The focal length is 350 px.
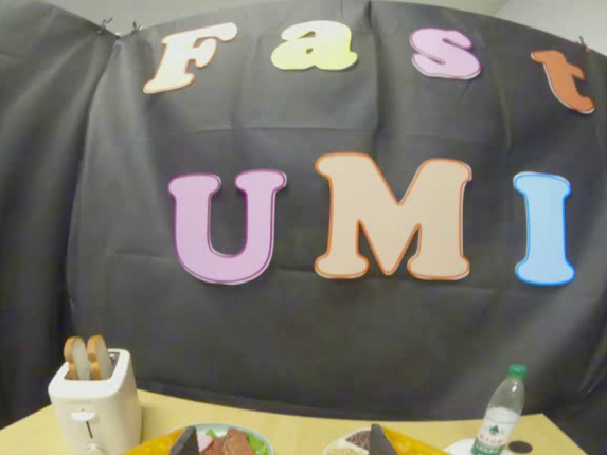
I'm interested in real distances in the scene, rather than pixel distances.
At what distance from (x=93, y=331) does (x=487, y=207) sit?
108.1 cm

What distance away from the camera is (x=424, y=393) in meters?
0.67

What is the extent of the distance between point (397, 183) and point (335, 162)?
143 millimetres

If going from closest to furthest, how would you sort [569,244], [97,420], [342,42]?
[97,420]
[569,244]
[342,42]

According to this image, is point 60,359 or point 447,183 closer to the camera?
point 447,183

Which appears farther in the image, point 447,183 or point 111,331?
point 111,331

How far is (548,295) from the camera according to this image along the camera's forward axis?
636 millimetres

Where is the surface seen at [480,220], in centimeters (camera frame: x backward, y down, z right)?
(-68.7, -3.4, 38.0)

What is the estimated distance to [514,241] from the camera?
668 mm

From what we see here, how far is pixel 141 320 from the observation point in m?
0.80

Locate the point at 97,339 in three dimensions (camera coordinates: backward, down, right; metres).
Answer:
(-0.511, 0.211, -0.369)

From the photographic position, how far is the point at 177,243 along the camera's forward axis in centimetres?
79.3

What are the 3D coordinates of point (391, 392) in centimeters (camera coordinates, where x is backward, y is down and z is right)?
(-68.6, 41.9, 20.7)

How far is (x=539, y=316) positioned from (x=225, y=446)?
0.73 m

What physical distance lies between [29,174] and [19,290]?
1.249 ft

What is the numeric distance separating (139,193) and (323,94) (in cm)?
52.9

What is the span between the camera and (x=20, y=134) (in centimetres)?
71.6

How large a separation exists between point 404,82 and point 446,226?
41.0cm

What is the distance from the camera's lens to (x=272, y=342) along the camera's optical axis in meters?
0.74

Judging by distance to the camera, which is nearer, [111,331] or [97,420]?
[97,420]

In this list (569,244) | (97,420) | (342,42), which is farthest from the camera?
(342,42)

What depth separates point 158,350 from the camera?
784 millimetres

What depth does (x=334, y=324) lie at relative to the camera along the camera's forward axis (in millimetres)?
720
